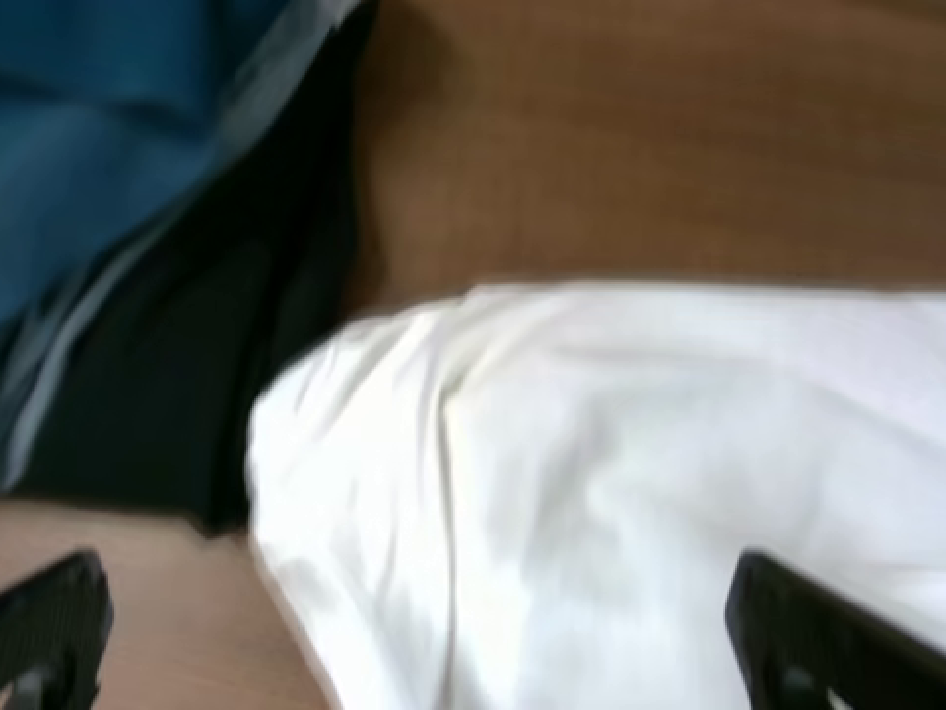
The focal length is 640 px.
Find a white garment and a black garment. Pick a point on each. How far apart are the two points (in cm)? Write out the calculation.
White garment: at (535, 446), depth ≈ 22.9 cm
Black garment: at (223, 304), depth ≈ 21.6 cm
Gap in the image plane ≈ 11.8 cm
Depth gap = 22.9 − 21.6 = 1.3 cm
Total distance = √(gap in the image plane² + depth gap²) = √(11.8² + 1.3²) = 11.9 cm
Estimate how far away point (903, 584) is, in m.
0.218
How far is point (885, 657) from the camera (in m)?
0.065
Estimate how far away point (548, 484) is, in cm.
22.8
